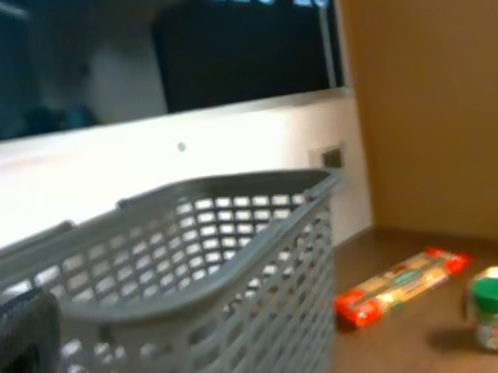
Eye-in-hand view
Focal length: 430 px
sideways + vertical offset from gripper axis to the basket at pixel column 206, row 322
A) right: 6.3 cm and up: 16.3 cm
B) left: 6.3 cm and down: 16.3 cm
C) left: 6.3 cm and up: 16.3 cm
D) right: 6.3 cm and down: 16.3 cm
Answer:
B
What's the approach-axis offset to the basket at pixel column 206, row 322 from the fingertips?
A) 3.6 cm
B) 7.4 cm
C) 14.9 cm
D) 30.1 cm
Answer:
C
